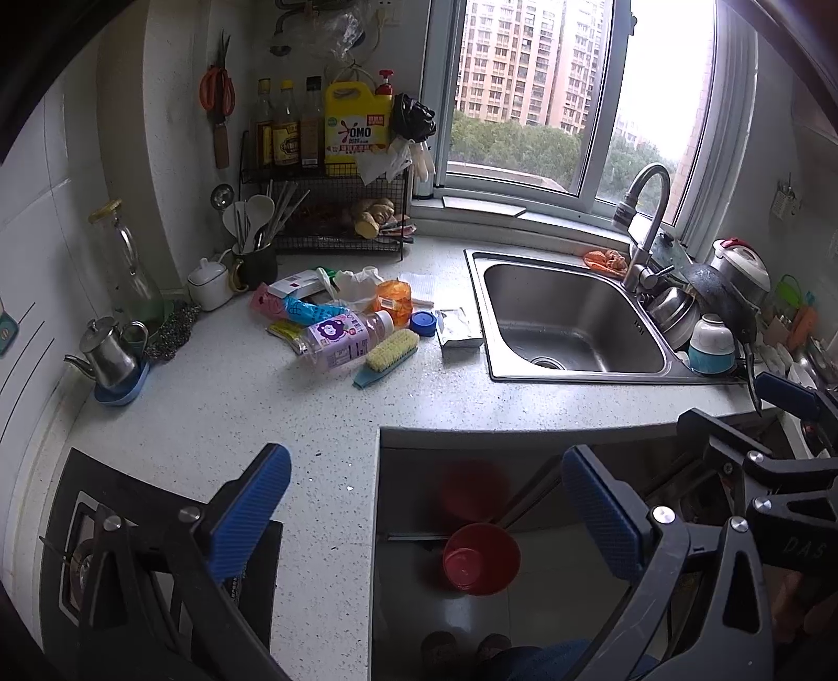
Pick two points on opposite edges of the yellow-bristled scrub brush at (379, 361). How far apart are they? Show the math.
Real size: about 11.1 cm
Endpoints: (353, 381), (417, 334)
Apparent size = sqrt((417 - 353)^2 + (381 - 334)^2) = 79 px
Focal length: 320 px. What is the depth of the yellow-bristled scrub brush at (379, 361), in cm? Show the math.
Depth = focal length * real size / apparent size = 320 * 11.1 / 79 = 45.0 cm
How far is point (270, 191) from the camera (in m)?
0.525
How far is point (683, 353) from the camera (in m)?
0.539
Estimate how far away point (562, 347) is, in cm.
78.0
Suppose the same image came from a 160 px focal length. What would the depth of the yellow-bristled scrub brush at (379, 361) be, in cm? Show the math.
Depth = focal length * real size / apparent size = 160 * 11.1 / 79 = 22.5 cm
